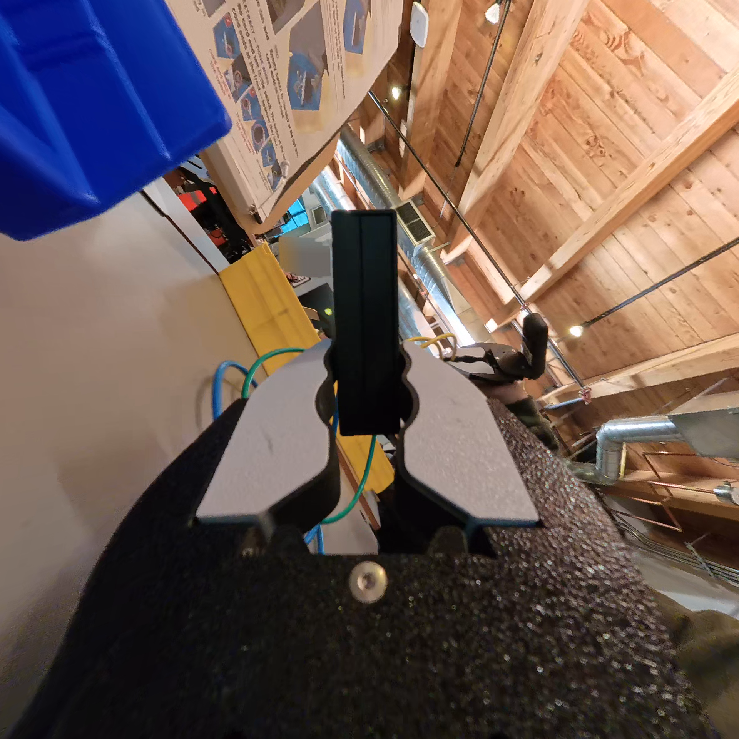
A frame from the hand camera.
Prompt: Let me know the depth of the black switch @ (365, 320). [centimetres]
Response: Estimated at 11.2 cm.

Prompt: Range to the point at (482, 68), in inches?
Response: Close to 117.8 in.

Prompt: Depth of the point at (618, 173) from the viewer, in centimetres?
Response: I'd say 238.0 cm.

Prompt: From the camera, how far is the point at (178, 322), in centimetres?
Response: Roughly 26.1 cm from the viewpoint.

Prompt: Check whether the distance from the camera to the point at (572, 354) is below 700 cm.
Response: yes

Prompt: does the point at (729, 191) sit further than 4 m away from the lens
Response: no

